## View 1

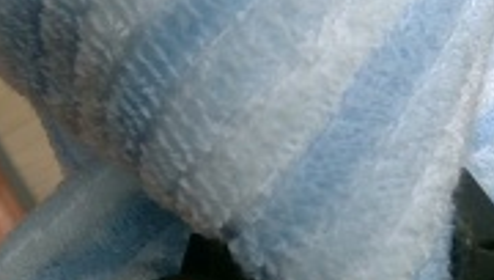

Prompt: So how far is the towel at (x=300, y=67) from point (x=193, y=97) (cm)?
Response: 1.4 cm

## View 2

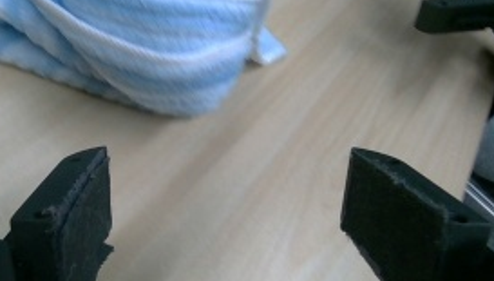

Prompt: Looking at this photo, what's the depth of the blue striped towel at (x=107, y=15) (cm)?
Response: 13.0 cm

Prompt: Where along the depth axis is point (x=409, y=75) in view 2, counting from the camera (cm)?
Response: 30.5 cm

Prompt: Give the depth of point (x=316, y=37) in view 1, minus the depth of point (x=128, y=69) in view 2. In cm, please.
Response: -5.7 cm

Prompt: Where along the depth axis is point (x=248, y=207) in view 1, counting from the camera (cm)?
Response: 7.6 cm

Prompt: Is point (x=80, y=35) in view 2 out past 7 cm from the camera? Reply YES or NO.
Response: YES

